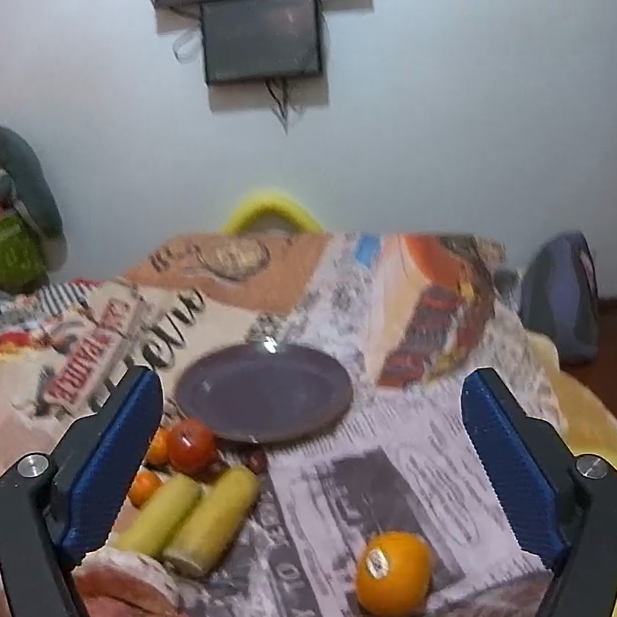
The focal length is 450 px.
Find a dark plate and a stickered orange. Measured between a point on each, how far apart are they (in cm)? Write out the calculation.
Dark plate: at (259, 393), depth: about 49.0 cm
Stickered orange: at (393, 574), depth: about 22.9 cm
Difference in the image plane: about 11.8 cm
Depth difference = 49.0 - 22.9 = 26.1 cm
Straight-line distance = sqrt(difference in the image plane^2 + depth difference^2) = sqrt(11.8^2 + 26.1^2) = 28.6 cm
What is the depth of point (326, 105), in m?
1.47
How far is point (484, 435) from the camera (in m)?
0.10
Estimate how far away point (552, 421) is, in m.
0.40
